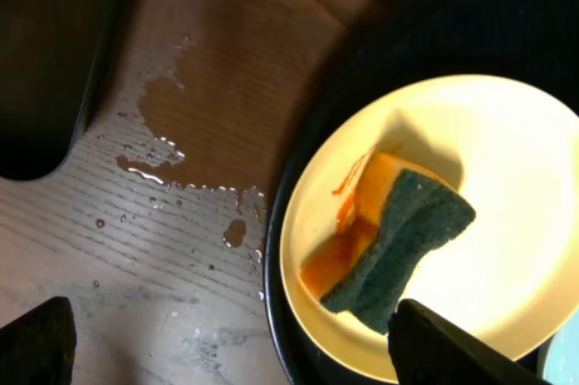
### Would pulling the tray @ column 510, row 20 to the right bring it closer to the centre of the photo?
no

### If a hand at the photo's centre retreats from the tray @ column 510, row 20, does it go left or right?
left

